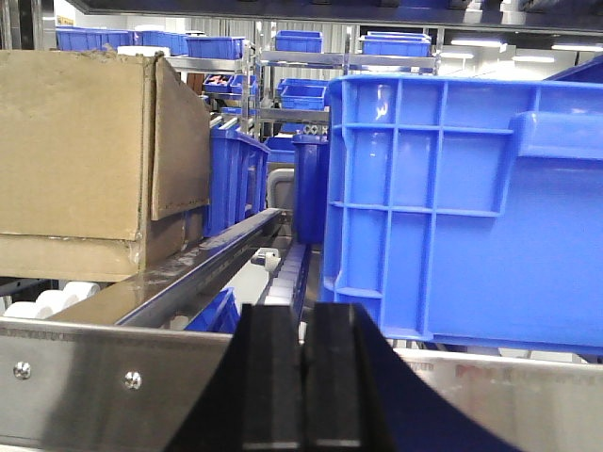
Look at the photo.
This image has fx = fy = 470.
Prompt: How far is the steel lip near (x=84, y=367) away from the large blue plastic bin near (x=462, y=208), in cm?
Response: I get 24.2 centimeters.

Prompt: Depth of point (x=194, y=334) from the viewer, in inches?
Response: The depth is 9.2 inches.

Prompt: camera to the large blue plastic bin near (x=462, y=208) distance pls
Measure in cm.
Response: Close to 30.5 centimeters.

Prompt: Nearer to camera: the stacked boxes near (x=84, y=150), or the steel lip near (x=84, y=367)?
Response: I'd say the steel lip.

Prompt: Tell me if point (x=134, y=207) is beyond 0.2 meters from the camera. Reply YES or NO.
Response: YES

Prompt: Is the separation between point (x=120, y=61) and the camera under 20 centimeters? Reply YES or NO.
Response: NO

